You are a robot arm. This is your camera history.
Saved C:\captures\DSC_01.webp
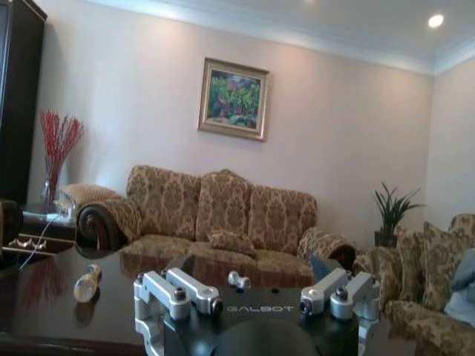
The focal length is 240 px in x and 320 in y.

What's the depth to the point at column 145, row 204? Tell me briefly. Close to 2.49 m.
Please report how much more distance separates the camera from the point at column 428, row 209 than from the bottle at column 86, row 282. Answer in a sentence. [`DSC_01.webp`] The gap is 2.22 m.
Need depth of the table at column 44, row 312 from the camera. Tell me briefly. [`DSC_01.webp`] Estimated at 0.79 m.
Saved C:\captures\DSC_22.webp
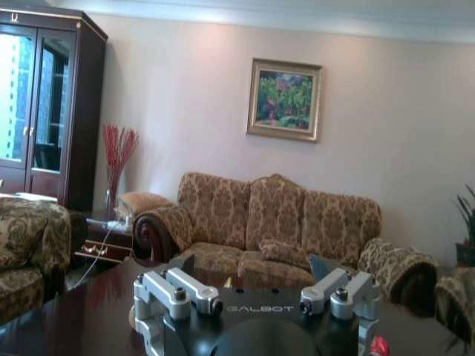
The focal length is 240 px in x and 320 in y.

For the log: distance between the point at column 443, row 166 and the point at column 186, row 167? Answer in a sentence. They're about 2.89 m apart.
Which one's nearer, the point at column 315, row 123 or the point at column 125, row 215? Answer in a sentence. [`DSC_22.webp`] The point at column 125, row 215 is closer.
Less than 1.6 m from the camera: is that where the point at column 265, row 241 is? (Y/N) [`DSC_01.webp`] N
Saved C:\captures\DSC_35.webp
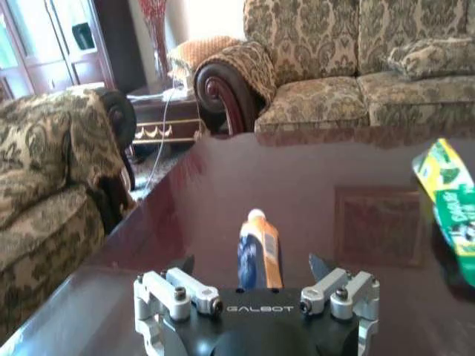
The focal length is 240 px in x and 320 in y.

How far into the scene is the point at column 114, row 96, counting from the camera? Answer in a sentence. It's roughly 1.03 m from the lens.
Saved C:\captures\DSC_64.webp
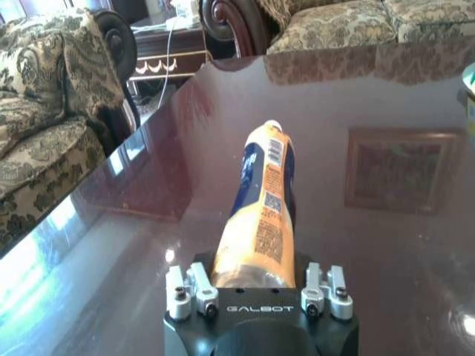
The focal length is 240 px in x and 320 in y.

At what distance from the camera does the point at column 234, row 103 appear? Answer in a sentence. It's 0.56 m away.
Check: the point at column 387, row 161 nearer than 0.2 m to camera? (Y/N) N
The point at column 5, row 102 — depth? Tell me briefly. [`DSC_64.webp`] Around 0.78 m.
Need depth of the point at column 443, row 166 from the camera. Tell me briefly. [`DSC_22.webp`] Looks like 2.62 m.
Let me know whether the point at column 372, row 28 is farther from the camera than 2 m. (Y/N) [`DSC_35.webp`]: N
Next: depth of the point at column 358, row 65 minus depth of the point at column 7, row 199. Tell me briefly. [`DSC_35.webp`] Just about 0.79 m.
